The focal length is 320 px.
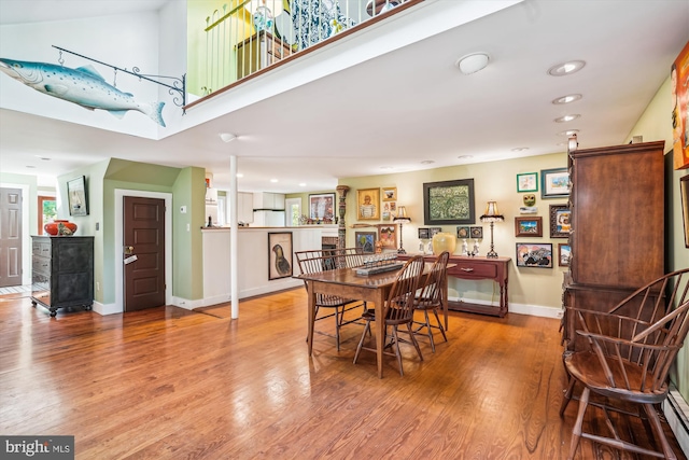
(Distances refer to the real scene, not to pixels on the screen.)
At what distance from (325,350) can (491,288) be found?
112 inches

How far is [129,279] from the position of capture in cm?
489

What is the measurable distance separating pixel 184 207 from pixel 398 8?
15.1 feet

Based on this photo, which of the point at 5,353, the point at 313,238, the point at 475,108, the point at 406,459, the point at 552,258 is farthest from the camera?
the point at 313,238

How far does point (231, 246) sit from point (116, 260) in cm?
190

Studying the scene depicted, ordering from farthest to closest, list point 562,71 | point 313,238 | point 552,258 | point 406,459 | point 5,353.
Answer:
1. point 313,238
2. point 552,258
3. point 5,353
4. point 562,71
5. point 406,459

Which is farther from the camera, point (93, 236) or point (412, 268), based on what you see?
point (93, 236)

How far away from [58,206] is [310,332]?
5.66 metres

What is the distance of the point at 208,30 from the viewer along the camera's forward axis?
3.55 meters

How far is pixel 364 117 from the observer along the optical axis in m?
2.85

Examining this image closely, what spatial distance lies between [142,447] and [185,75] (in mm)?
3359

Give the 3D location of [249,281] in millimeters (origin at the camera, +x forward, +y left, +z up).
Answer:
(5766, 1737, -942)

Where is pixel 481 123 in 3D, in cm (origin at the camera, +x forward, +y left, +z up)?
(301, -130, 101)

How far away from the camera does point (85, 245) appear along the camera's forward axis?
4781mm

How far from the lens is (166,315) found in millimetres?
4656

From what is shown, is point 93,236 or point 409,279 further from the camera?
point 93,236

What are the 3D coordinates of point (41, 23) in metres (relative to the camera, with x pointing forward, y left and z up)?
(2.88, 2.76, 1.88)

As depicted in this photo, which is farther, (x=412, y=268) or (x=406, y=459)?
(x=412, y=268)

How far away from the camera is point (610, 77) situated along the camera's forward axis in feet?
6.88

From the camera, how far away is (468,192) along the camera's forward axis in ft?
16.1

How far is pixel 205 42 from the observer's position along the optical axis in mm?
3629

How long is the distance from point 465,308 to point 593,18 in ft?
12.5

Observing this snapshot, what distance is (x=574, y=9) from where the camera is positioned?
4.75ft
